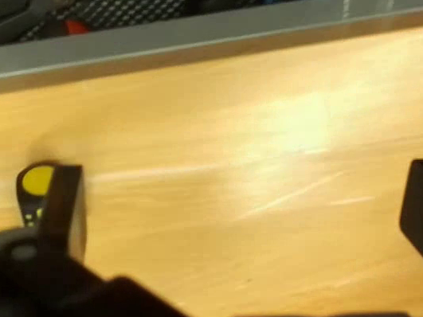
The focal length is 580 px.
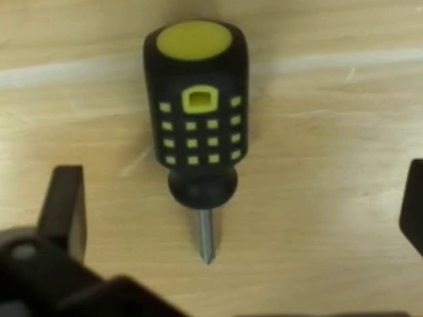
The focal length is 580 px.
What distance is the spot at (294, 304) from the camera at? About 31.4 centimetres
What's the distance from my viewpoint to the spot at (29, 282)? About 10.1 centimetres
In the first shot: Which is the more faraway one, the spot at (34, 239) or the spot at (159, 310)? The spot at (34, 239)
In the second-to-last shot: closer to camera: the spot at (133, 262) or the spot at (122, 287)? The spot at (122, 287)
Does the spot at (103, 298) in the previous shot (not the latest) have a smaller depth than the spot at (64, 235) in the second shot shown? Yep
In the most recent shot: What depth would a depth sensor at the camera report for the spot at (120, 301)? About 8.9 centimetres
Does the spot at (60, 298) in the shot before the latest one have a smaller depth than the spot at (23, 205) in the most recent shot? Yep
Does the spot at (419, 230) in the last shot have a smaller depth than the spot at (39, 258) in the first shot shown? Nope
